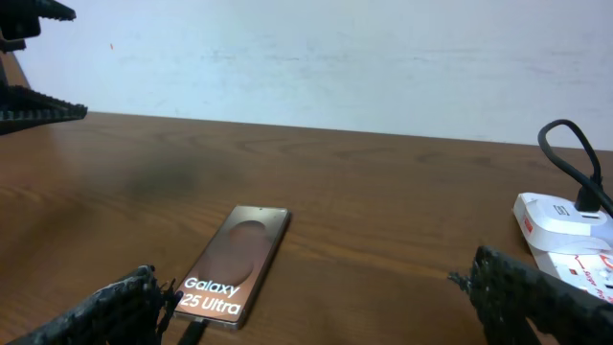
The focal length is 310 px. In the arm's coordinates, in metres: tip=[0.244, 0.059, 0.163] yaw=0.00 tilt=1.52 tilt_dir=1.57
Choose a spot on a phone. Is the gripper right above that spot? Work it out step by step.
Phone: pixel (222, 282)
Where the gripper would land: below the picture
Offset right in the picture ≈ -0.082 m
Offset up in the picture ≈ 0.144 m
Picture right, in the arm's axes = (cos(yaw), sin(yaw)) = (cos(0.00), sin(0.00)) = (1.000, 0.000)
Picture up, in the arm's axes = (-sin(yaw), cos(yaw)) = (0.000, 1.000)
Move = offset right × picture right + offset up × picture up = -0.082 × (1.000, 0.000) + 0.144 × (0.000, 1.000) = (-0.082, 0.144) m
Goal = tip + move = (0.244, 0.059) + (-0.082, 0.144) = (0.162, 0.203) m
Length of the move = √((-0.082)² + 0.144²) = 0.166 m
Lined up (within 0.02 m)? 0.166 ≥ 0.02, so no
